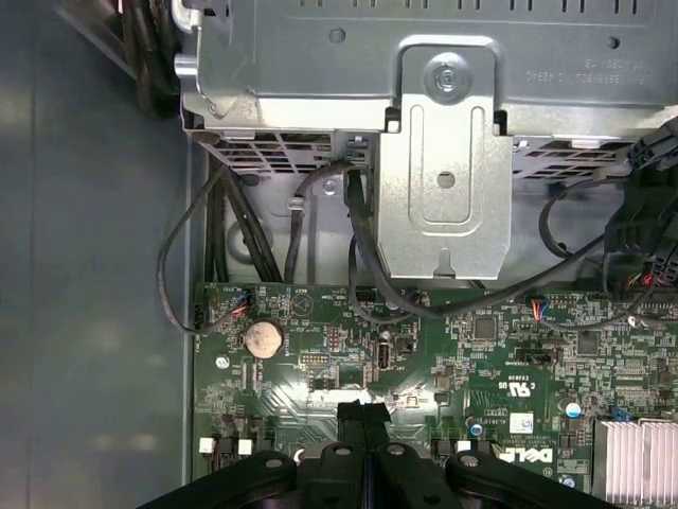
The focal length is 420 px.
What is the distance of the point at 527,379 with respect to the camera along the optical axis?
0.236m

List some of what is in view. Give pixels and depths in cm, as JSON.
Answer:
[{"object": "round coin battery", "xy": [262, 337], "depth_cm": 23.0}, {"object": "metal drive bracket", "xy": [445, 159], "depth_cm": 15.2}]

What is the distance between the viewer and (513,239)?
250 millimetres

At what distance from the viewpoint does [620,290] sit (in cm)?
23.0

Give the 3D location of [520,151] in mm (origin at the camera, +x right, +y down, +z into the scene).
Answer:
(77, -46, 176)

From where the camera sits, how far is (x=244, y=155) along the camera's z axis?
0.652 ft

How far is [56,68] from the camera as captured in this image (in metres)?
0.126

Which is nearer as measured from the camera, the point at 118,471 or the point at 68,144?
the point at 68,144

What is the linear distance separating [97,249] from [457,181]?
0.131 metres

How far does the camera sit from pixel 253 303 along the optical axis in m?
0.234

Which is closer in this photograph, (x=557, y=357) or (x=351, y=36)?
(x=351, y=36)

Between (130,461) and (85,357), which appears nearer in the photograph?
(85,357)

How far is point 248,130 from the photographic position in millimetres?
158

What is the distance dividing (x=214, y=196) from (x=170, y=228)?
49 millimetres

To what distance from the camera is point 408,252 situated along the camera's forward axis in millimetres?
152

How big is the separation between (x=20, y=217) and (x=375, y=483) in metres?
0.120

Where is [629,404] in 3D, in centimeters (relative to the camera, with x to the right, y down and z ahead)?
(16.5, 8.2, 23.5)

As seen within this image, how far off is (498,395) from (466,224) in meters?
0.130
